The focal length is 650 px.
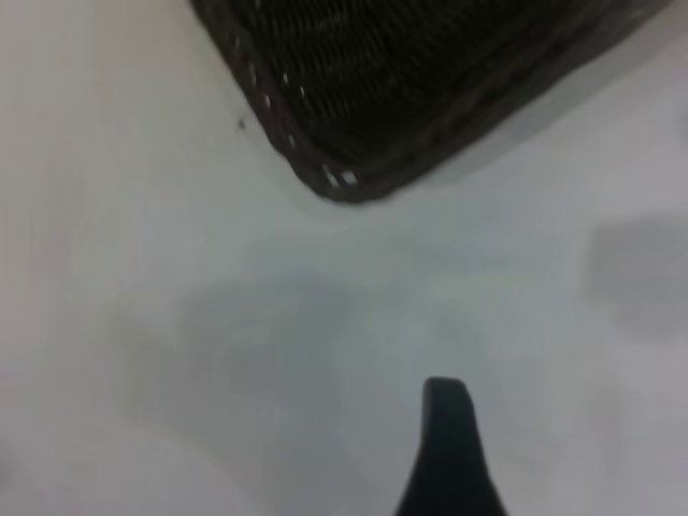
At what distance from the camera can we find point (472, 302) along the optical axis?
0.339 meters

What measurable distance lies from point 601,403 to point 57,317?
14.40 inches

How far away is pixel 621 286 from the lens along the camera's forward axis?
306mm

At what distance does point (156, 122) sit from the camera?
41.3 centimetres

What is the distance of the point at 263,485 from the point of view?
0.416 meters

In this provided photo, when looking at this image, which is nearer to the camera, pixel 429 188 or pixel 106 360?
pixel 429 188

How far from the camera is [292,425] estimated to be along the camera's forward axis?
15.72 inches

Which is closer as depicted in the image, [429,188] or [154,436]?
[429,188]

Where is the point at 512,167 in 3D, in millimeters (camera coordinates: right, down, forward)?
(85, -47, 322)

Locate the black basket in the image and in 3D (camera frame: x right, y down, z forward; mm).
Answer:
(355, 162), at (7, -39, 253)

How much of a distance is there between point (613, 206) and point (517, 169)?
4.7 cm

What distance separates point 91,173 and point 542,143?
29.2cm

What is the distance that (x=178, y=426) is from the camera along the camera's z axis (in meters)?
0.441

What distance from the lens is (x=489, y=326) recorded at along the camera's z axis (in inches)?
13.24

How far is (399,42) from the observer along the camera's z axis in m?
0.330

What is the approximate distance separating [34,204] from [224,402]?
0.656 feet

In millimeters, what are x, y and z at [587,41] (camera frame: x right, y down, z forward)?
(83, -74, 220)
